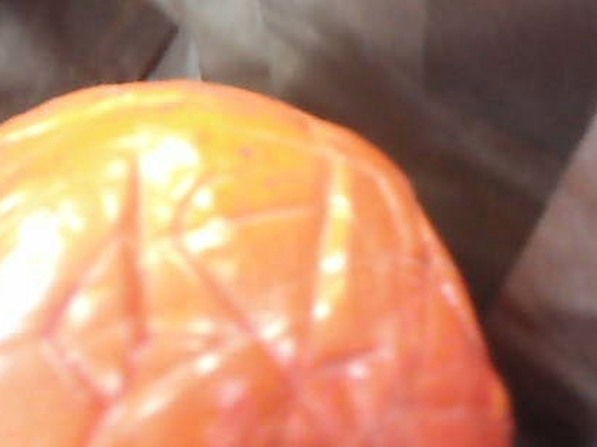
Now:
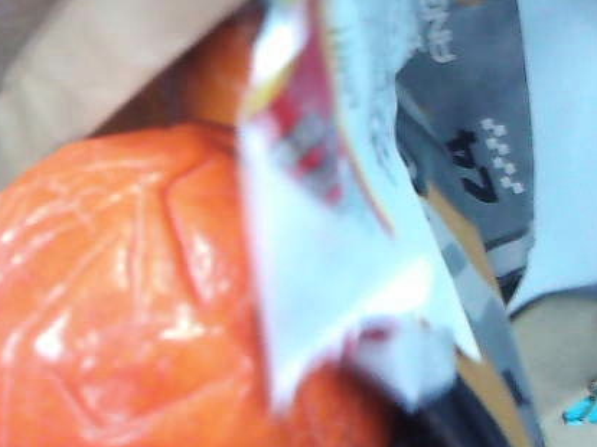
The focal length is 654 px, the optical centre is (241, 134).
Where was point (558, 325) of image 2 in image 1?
out of view
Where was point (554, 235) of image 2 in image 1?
out of view
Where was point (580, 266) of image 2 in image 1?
out of view
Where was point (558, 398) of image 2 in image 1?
out of view
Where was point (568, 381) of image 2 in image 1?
out of view
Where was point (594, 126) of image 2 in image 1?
out of view
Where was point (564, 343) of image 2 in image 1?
out of view
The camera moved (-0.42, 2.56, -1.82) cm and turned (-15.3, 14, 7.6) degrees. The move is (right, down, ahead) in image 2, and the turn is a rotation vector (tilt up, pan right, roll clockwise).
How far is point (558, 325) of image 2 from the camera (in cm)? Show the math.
Match in image 1: out of view, so can't triangulate
Estimated depth ≈ 32.4 cm
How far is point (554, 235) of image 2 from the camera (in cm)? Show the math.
Match in image 1: out of view, so can't triangulate
Estimated depth ≈ 34.2 cm
